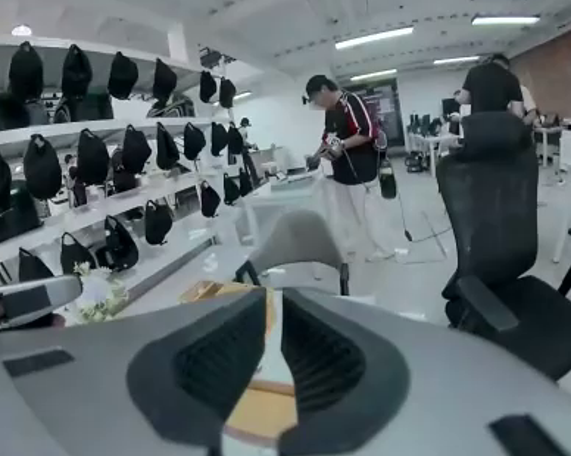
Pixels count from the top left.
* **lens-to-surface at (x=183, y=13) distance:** 1.59 m
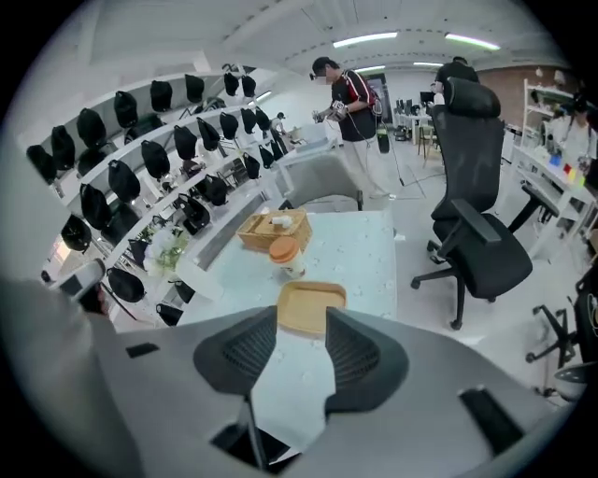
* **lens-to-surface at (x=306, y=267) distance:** 0.45 m
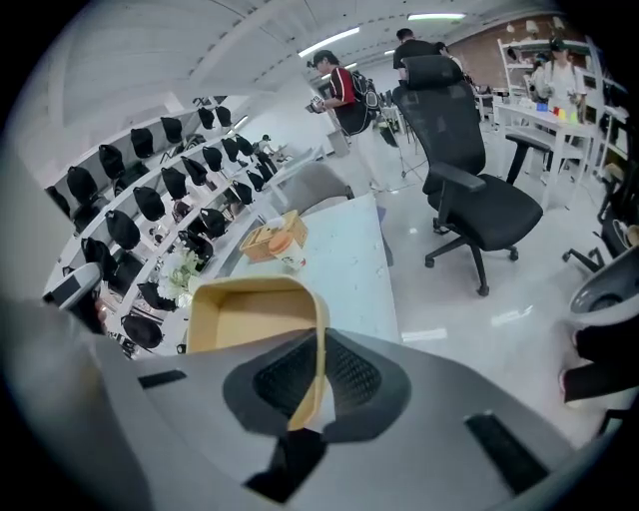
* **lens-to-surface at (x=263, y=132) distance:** 4.11 m
